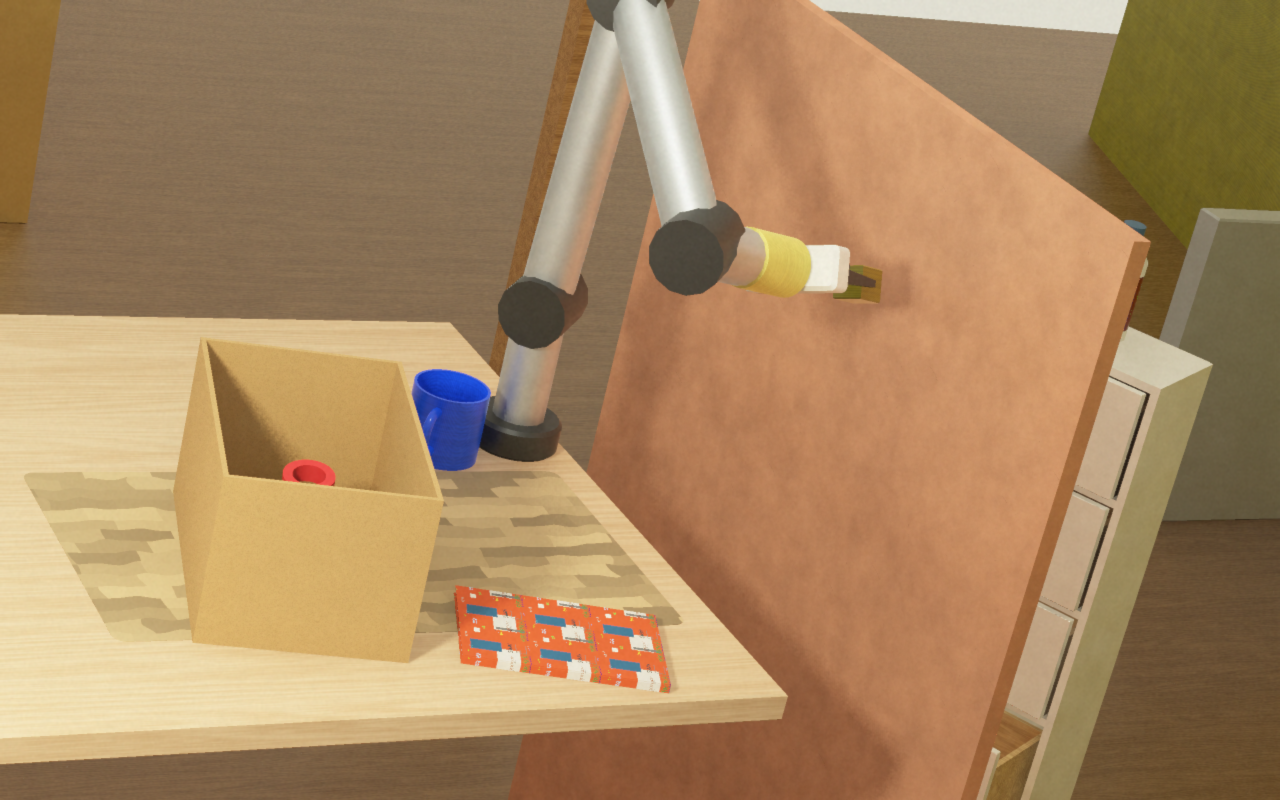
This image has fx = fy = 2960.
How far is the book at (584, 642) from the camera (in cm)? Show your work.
Actual span ≈ 20.1 cm
Edges: (457, 624), (663, 654)
Span in pixels = sqrt((663 - 457)^2 + (654 - 624)^2) = 208 px
Distance from the camera = focal length * actual span / span in pixels = 2960 * 20.1 / 208 = 286.0 cm
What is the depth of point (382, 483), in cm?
292.6
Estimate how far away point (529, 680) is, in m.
2.755
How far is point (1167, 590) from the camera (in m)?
5.302
